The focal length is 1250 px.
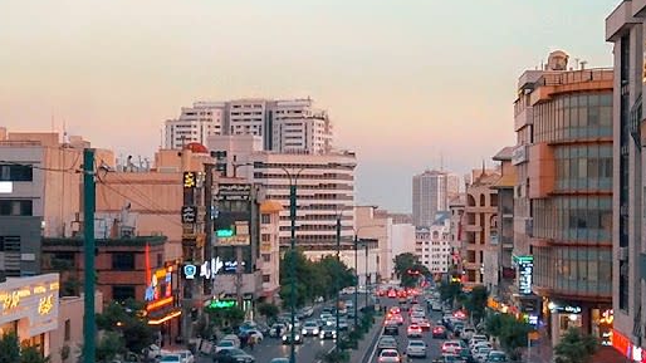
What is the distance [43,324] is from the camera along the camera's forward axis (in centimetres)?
6816

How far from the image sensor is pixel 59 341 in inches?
2880

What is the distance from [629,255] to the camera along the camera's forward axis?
62.9m

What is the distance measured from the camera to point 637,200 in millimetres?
61223

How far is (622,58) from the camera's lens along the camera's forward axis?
67722 mm

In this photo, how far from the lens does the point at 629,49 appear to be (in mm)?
65491

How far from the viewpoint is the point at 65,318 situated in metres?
74.5

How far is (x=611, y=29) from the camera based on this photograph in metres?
66.9

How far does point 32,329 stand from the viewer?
66.0m
